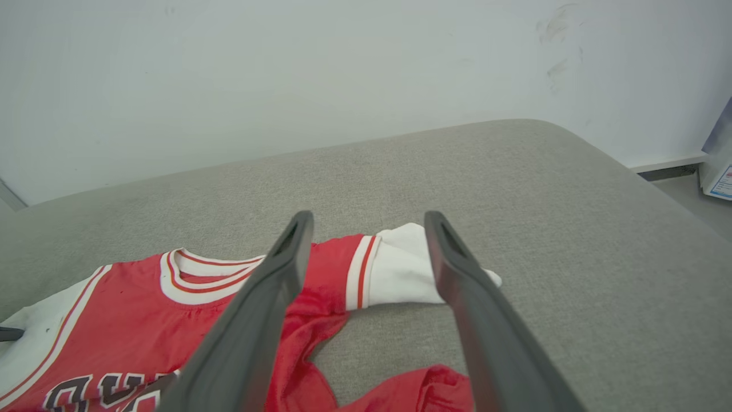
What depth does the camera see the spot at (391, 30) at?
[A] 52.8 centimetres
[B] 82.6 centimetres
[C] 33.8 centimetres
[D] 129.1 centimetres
A
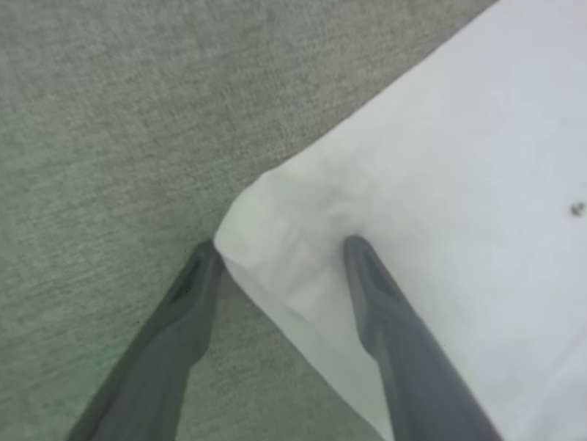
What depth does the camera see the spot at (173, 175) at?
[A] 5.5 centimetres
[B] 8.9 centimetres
B
